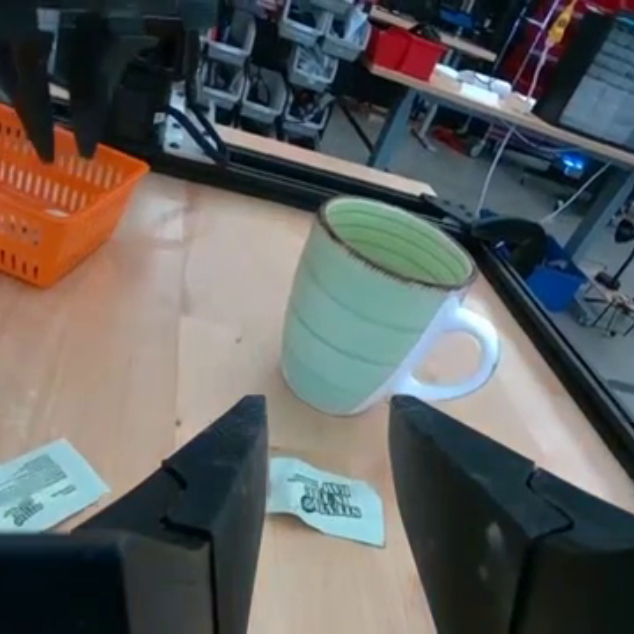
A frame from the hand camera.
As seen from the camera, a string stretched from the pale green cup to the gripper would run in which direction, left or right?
left

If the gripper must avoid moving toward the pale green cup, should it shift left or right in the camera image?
left

